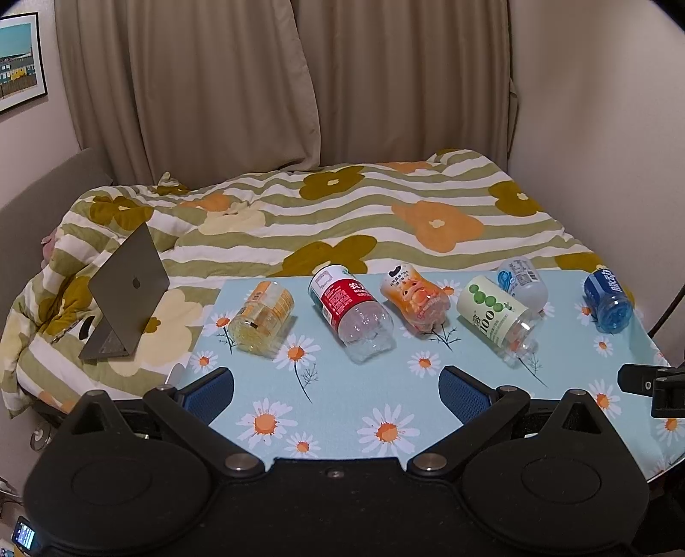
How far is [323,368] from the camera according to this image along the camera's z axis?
0.378 meters

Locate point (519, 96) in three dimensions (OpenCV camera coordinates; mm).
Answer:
(820, -895, 1036)

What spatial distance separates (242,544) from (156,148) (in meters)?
1.770

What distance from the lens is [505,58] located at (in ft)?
3.187

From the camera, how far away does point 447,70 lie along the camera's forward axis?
113.4 centimetres

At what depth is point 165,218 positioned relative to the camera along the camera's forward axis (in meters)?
0.965

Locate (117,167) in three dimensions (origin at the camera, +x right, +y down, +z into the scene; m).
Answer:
(-1.149, -0.687, 1.292)

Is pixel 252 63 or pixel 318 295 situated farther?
pixel 252 63

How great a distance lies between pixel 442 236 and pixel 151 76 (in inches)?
58.28

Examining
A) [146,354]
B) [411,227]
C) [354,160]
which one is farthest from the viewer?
[354,160]

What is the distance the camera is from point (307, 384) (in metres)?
0.362

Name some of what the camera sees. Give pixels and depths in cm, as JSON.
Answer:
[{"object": "daisy-print table", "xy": [342, 402], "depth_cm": 34.1}, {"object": "half-open laptop", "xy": [128, 282], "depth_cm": 64.4}, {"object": "striped flower quilt", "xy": [342, 214], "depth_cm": 98.8}]

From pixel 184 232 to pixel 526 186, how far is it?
1418 mm

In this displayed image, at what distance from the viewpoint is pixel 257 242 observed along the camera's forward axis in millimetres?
946

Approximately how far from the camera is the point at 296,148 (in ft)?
4.305

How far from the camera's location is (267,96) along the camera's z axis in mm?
1160

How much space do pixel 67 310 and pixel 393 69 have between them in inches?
61.73

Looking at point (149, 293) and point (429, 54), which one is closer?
point (149, 293)
